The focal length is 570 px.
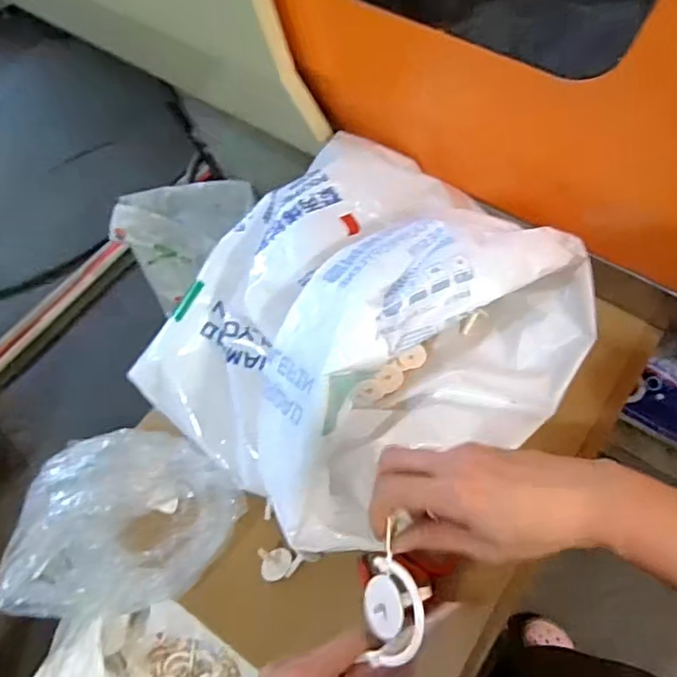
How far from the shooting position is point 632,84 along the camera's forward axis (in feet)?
1.334

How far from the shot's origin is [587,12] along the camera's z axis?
30.21 inches

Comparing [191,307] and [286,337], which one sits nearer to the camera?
[286,337]

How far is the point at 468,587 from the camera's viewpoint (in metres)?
0.579

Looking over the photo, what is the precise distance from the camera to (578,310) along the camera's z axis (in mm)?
636

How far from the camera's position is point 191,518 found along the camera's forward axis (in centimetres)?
66.6

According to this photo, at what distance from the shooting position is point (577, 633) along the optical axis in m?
1.123

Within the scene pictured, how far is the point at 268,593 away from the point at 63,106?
6.406 feet

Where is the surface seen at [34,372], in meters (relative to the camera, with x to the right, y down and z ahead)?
(-0.796, 0.093, 1.718)

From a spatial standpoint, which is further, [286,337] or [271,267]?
[271,267]

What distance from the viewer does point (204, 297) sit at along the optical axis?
0.684 meters

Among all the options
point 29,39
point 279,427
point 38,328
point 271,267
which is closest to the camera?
point 279,427

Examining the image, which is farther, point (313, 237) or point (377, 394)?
point (377, 394)

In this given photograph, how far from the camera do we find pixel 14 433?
1.644 metres

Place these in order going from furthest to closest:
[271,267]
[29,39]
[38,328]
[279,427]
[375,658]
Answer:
[29,39]
[38,328]
[271,267]
[279,427]
[375,658]

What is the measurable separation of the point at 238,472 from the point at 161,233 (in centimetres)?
79.0

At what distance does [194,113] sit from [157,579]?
1078 millimetres

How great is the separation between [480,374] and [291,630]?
39.5cm

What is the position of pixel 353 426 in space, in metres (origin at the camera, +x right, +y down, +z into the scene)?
(0.022, 0.101, 0.662)

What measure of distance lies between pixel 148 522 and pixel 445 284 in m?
0.427

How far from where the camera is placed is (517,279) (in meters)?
0.527

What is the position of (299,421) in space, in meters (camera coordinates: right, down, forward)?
(-0.029, 0.071, 0.502)

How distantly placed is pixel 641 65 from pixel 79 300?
66.57 inches
